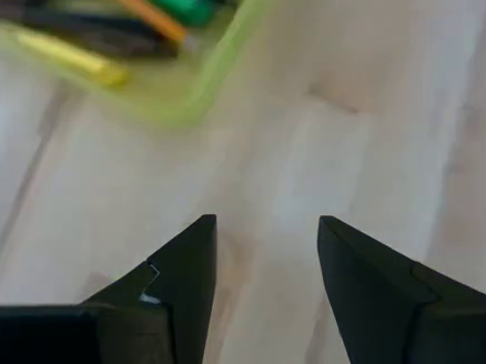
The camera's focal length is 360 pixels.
The separation between the fingertips and the yellow pencil at x=71, y=55 measures 18 cm.
Looking through the camera, the orange pencil at x=141, y=8 is about 22 cm away.
The orange pencil at x=141, y=8 is positioned to the gripper's left.
In the tool frame, the up-or-down offset from the tool line to the orange pencil at x=141, y=8 is 7 cm up.
